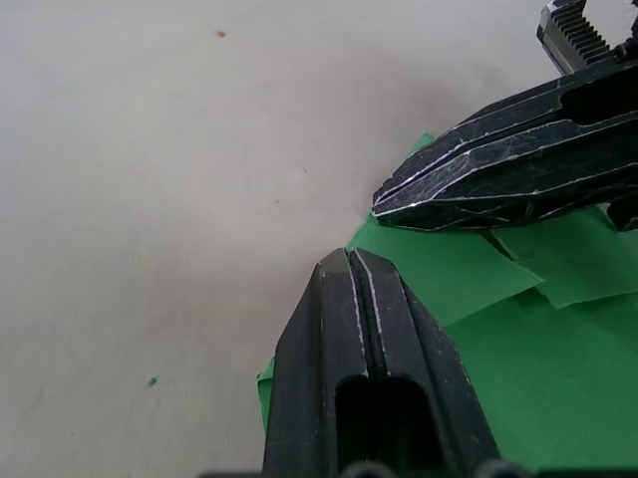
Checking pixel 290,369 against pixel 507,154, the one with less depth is pixel 290,369.
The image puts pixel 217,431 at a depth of 8cm.
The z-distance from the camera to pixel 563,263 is 11cm.
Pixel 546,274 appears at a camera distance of 11cm.
